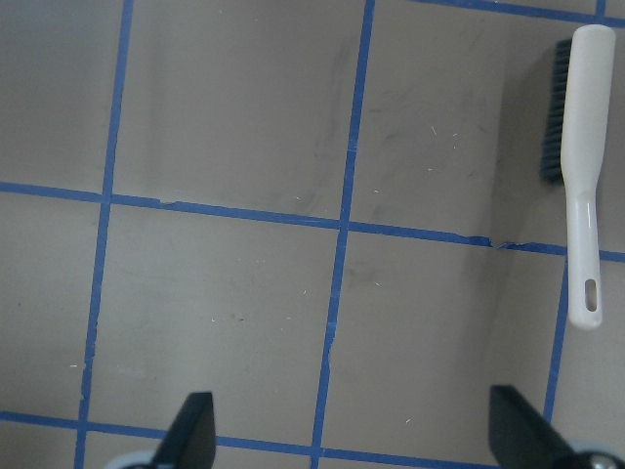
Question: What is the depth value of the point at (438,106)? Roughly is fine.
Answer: 0.46 m

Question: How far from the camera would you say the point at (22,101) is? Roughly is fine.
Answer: 0.46 m

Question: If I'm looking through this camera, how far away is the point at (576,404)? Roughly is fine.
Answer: 0.47 m

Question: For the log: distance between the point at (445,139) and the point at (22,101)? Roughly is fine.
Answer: 0.43 m

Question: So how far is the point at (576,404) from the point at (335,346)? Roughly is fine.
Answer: 0.26 m

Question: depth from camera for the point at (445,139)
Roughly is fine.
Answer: 0.46 m

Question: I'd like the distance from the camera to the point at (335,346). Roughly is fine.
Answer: 0.47 m

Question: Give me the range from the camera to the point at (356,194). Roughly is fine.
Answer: 0.46 m

